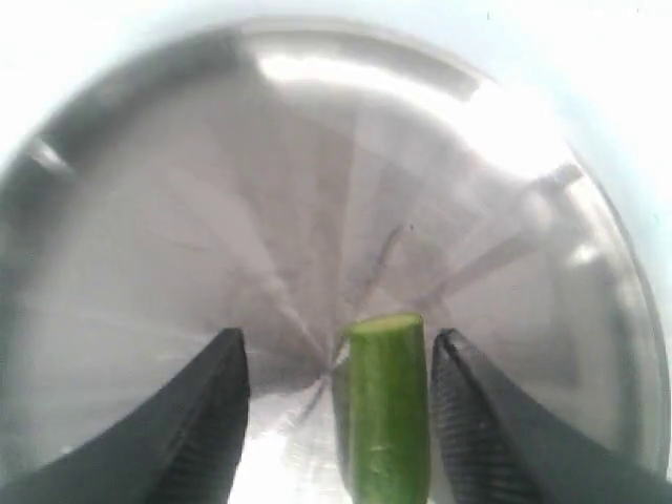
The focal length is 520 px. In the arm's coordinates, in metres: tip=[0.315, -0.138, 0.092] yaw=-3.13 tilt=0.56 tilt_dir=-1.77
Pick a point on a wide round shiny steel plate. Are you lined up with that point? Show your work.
Wide round shiny steel plate: at (284, 181)
Where the gripper would land: (312, 352)
Offset right in the picture ≈ -0.012 m
Offset up in the picture ≈ 0.066 m
Picture right, in the arm's axes = (cos(yaw), sin(yaw)) = (cos(-3.13), sin(-3.13)) = (-1.000, -0.012)
Picture up, in the arm's axes = (-sin(yaw), cos(yaw)) = (0.012, -1.000)
Move = offset right × picture right + offset up × picture up = -0.012 × (-1.000, -0.012) + 0.066 × (0.012, -1.000) = (0.013, -0.066) m
Goal = tip + move = (0.315, -0.138) + (0.013, -0.066) = (0.328, -0.204) m
Distance to move = √(0.013² + (-0.066)²) = 0.067 m
Lined up (within 0.02 m)? 0.067 ≥ 0.02, so no
